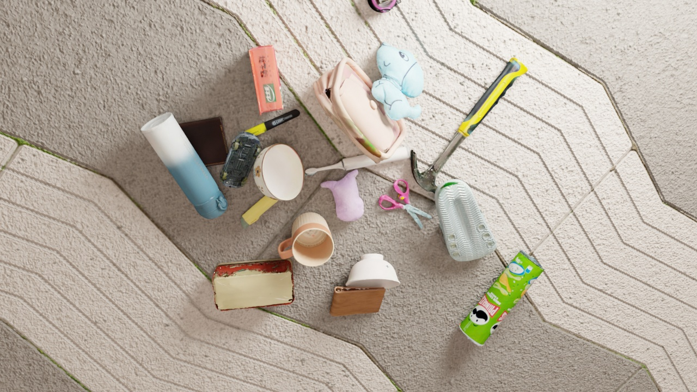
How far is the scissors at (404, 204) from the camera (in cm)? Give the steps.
Edge pixels: (394, 181), (431, 218)
Real size parallel to the image plane ≈ 11.4 cm
Apparent size = √((431 - 394)² + (218 - 181)²) = 52 px
Focal length ≈ 500 px
Distance = focal length · real size / apparent size = 500 · 11.4 / 52 = 109.6 cm
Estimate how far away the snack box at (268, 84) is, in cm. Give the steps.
Edge pixels: (260, 46), (272, 111)
Real size parallel to the image plane ≈ 12.1 cm
Apparent size = √((272 - 260)² + (111 - 46)²) = 66 px
Distance = focal length · real size / apparent size = 500 · 12.1 / 66 = 91.7 cm
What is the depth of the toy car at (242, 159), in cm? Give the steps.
Edge pixels: (251, 133), (226, 186)
Real size parallel to the image plane ≈ 11.7 cm
Apparent size = √((251 - 226)² + (186 - 133)²) = 59 px
Distance = focal length · real size / apparent size = 500 · 11.7 / 59 = 99.2 cm
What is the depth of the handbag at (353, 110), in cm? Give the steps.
Edge pixels: (327, 71), (394, 153)
Real size parallel to the image plane ≈ 19.2 cm
Apparent size = √((394 - 327)² + (153 - 71)²) = 106 px
Distance = focal length · real size / apparent size = 500 · 19.2 / 106 = 90.6 cm
